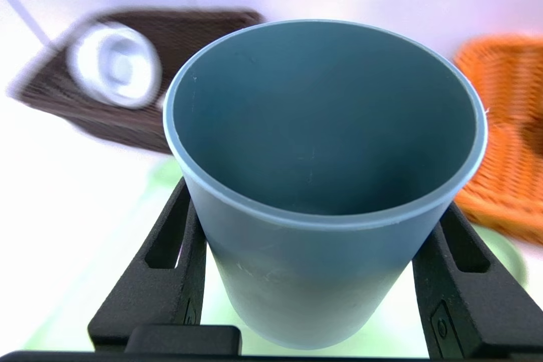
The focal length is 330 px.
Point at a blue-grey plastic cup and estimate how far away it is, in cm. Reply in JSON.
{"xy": [325, 121], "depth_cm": 12.3}
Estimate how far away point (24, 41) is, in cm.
60.4
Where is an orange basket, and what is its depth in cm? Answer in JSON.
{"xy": [508, 200], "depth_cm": 21.6}
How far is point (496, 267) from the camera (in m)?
0.079
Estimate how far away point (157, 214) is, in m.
0.368
